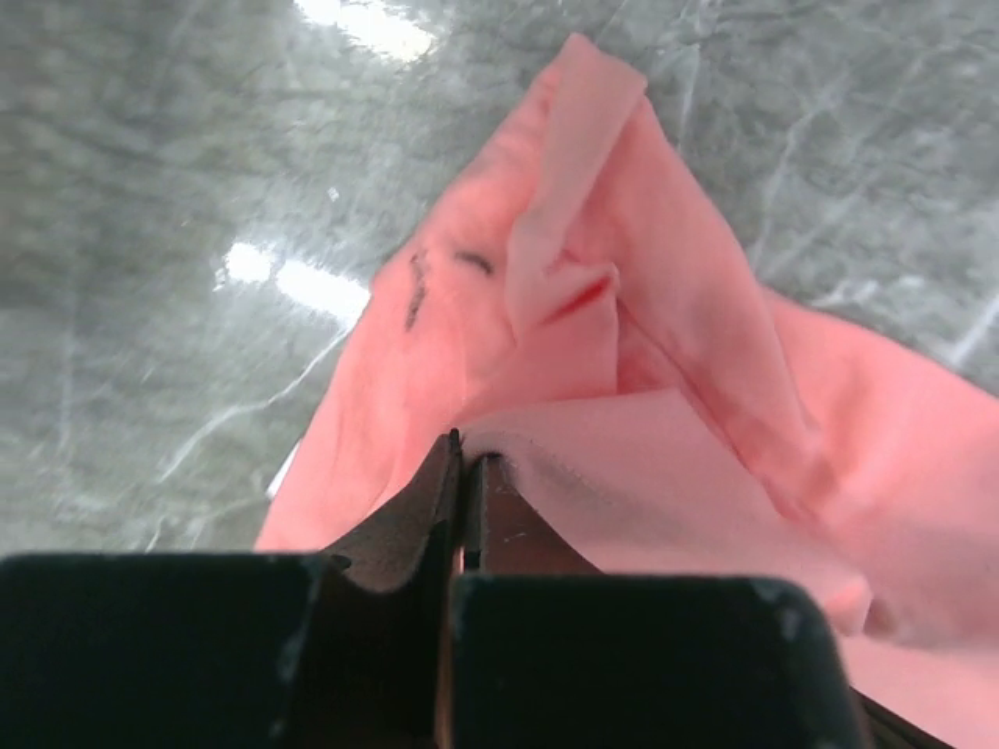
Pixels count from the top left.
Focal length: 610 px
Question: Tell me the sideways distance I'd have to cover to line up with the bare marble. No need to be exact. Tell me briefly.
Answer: Close to 77 mm left.

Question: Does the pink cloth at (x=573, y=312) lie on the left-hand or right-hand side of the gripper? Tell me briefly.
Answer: For the pink cloth, it's right.

